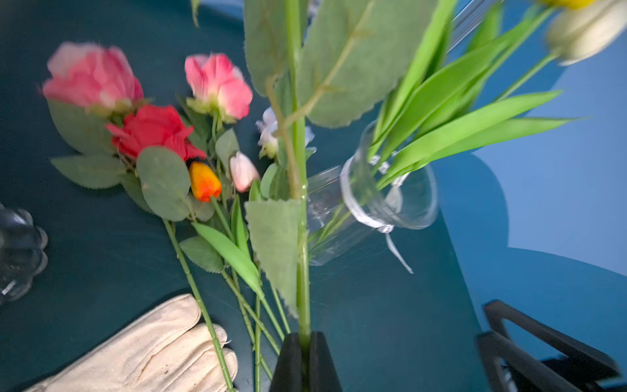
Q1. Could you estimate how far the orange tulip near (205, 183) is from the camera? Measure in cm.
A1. I'd say 23.6 centimetres.

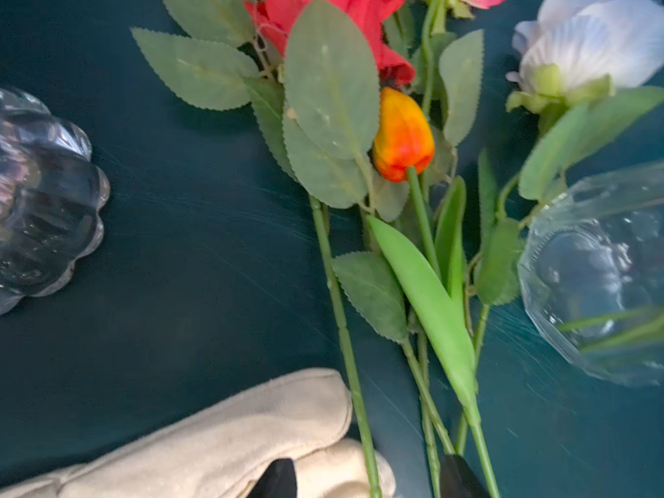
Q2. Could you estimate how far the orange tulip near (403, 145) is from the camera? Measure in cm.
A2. I'd say 15.2 centimetres.

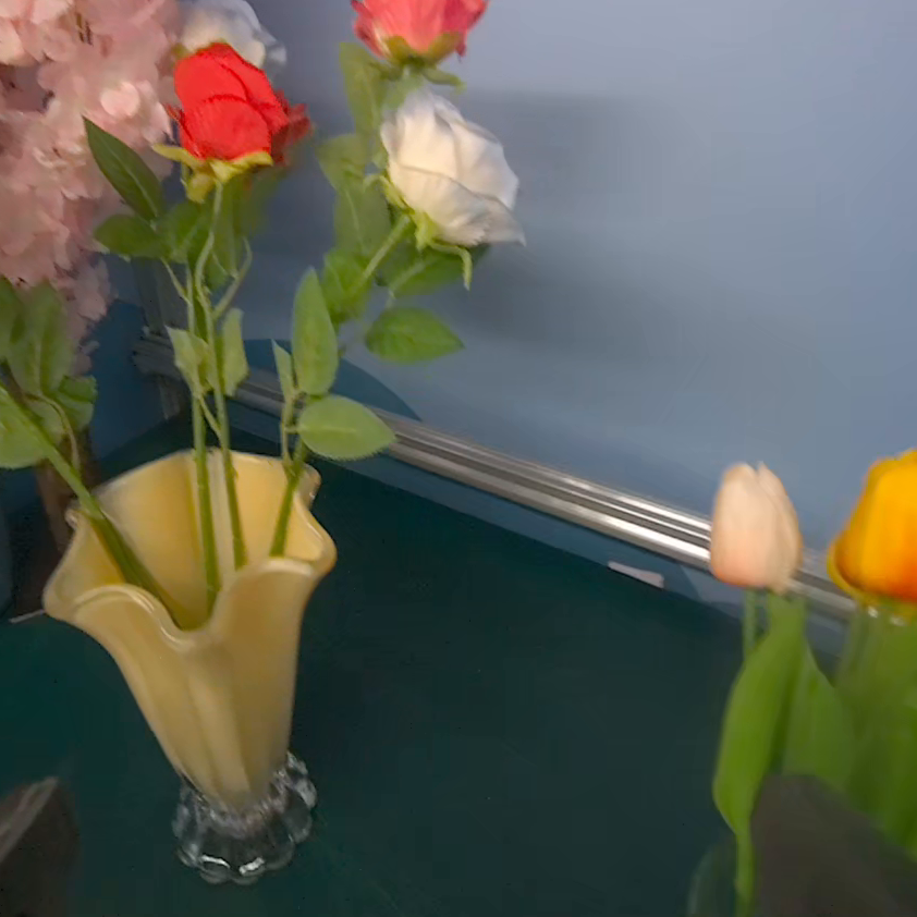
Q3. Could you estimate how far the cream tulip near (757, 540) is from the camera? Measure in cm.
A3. I'd say 28.5 centimetres.

